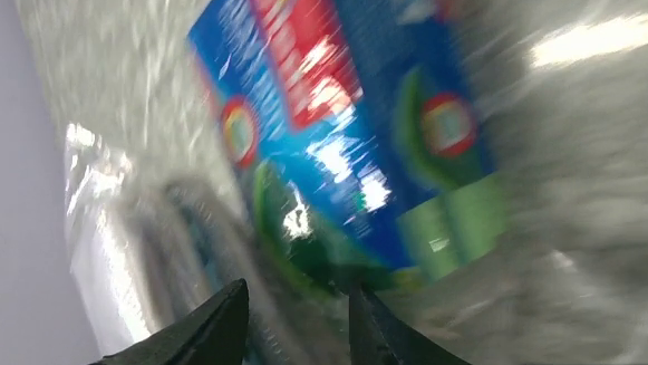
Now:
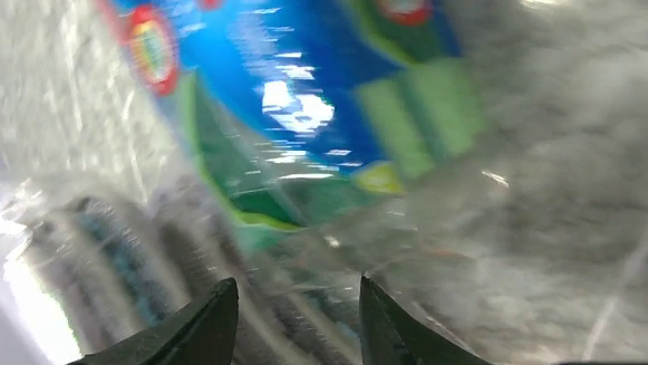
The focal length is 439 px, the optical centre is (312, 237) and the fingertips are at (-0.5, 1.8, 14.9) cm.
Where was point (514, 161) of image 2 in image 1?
[527, 262]
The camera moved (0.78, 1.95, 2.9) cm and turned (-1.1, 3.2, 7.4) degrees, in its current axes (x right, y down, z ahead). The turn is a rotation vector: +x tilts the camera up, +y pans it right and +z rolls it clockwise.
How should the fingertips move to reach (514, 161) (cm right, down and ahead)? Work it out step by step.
Match in image 1: (527, 262)
Lens distortion: small
Corrected for the turn = (527, 262) rotated by (1.1, -3.2, -7.4) degrees = (498, 227)
Parallax in y = 227 − 161 = 66 px
Pixels from centre = 227 − 237 = -10 px
Depth = (focal length × move down − pixels from centre × move ahead) / parallax = (439 × 1.95 − (-10) × 2.9) / 66 = (856.05 − (-29)) / 66 = 885.05 / 66 = 13.4 cm
Right of the camera = (x − centre x) × depth / focal length = (514 − 312) × 13.4 / 439 = 6.2 cm
Down from the camera = (y − centre y) × depth / focal length = (161 − 237) × 13.4 / 439 = -2.3 cm
From the fingertips = (right, down, depth) − fingertips = (6.2, -2.3, 13.4) − (-0.5, 1.8, 14.9) = (6.7, -4.1, -1.5) cm
If I closed now, would that point be between the fingertips? no
